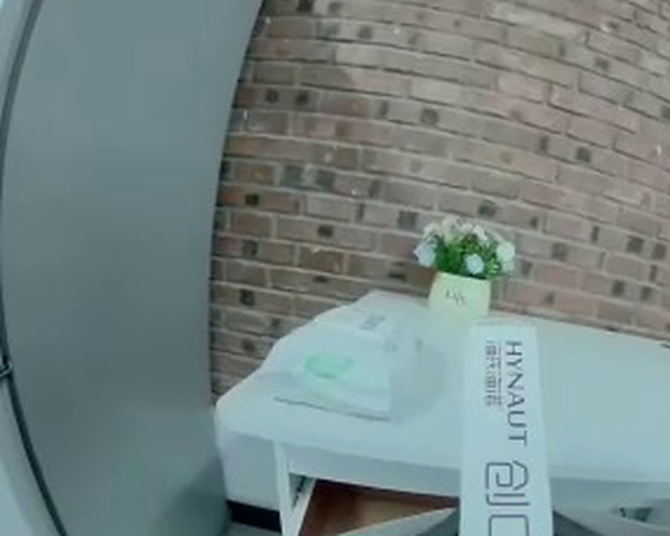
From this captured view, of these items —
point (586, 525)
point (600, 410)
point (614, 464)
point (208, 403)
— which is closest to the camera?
point (586, 525)

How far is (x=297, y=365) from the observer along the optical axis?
273 millimetres

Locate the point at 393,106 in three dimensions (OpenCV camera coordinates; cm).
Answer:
(10.8, -35.4, 77.5)

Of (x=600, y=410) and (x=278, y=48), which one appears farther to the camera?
(x=278, y=48)

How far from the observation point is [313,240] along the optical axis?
0.85 metres

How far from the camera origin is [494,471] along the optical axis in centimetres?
8.3

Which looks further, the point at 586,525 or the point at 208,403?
the point at 208,403

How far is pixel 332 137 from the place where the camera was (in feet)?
2.68

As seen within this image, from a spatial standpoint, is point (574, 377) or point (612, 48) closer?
point (574, 377)

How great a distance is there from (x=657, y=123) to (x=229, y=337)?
117.2 cm

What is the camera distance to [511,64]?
2.282ft

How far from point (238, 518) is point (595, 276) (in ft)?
4.06

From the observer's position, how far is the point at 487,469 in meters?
0.08

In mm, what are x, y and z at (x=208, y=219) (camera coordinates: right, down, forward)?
(-272, -104, 819)

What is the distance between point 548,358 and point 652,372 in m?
0.20

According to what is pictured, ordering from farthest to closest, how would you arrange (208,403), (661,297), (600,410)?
1. (208,403)
2. (661,297)
3. (600,410)

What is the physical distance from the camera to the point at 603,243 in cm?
66.3

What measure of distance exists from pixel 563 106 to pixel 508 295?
45.5cm

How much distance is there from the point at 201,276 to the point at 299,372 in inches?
24.36

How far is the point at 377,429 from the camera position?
9.60 inches

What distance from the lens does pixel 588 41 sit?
0.64m

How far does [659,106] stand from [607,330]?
584 mm

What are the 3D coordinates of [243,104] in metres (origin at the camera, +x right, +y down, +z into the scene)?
(-0.226, -0.374, 0.867)
